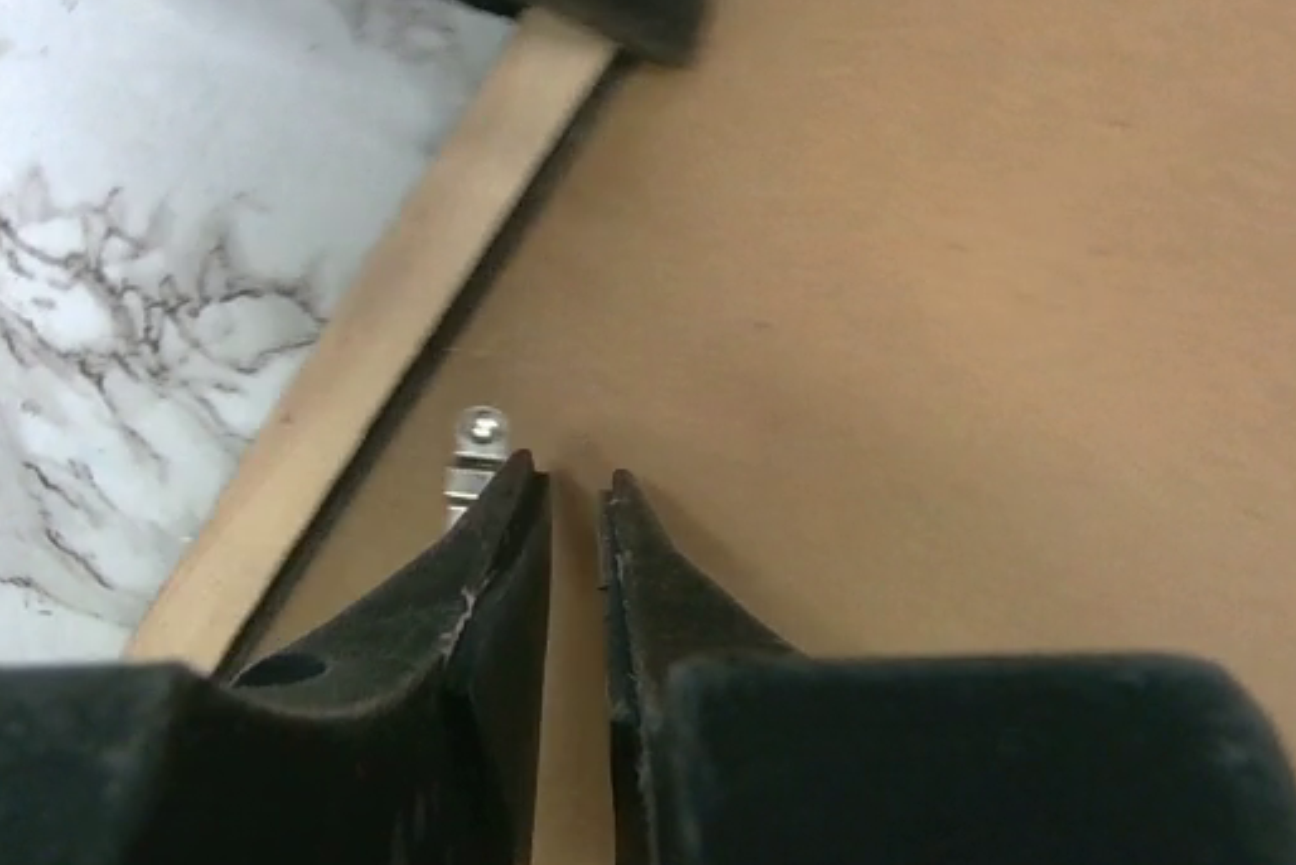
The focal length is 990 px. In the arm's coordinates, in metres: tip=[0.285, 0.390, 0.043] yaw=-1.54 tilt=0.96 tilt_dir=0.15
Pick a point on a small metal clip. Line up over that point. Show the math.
Small metal clip: pixel (480, 442)
Where the gripper would land: (589, 491)
Offset right in the image ≈ -0.019 m
Offset up in the image ≈ 0.008 m
Image right, in the arm's axes = (cos(yaw), sin(yaw)) = (cos(-1.54), sin(-1.54)) = (0.031, -1.000)
Image up, in the arm's axes = (-sin(yaw), cos(yaw)) = (1.000, 0.031)
Move = offset right · image right + offset up · image up = -0.019 · (0.031, -1.000) + 0.008 · (1.000, 0.031) = (0.007, 0.019) m
New position = tip + move = (0.285, 0.390) + (0.007, 0.019) = (0.292, 0.409) m
Length of the move = √(0.007² + 0.019²) = 0.02025 m
Already lined up (within 0.02 m)? 0.02025 ≥ 0.02, so no
